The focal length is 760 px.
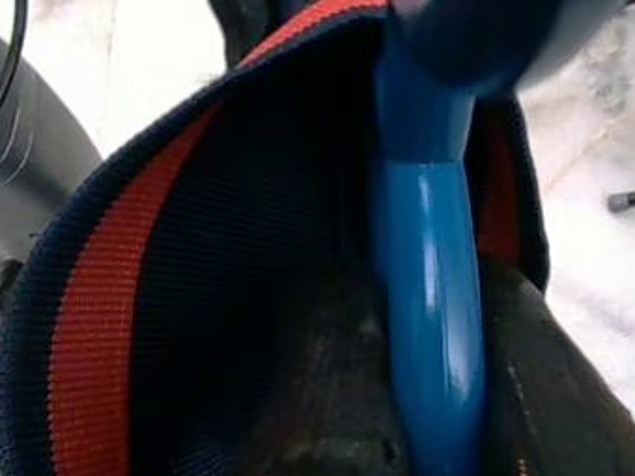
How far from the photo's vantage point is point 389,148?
7.7 centimetres

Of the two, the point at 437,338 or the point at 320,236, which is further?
the point at 320,236

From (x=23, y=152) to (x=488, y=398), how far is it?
32.8 centimetres

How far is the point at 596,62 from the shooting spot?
122.1 cm

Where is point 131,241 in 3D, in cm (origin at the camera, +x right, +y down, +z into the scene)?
(-2.3, 0.1, 9.4)

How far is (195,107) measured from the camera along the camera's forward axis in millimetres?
86

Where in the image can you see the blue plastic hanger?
[434, 284]

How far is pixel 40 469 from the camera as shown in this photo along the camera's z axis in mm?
87

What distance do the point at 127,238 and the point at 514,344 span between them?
0.049 m

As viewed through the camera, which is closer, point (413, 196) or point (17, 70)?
point (413, 196)

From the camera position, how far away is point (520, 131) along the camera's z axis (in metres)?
0.102

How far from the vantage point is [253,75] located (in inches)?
3.34

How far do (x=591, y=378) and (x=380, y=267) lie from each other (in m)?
0.023

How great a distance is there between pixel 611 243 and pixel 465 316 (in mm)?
1069

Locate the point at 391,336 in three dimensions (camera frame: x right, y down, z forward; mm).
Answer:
(7, 9, 70)

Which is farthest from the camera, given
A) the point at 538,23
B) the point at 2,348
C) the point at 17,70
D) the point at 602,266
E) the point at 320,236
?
the point at 602,266

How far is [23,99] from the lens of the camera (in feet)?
1.131

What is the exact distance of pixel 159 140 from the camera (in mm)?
90
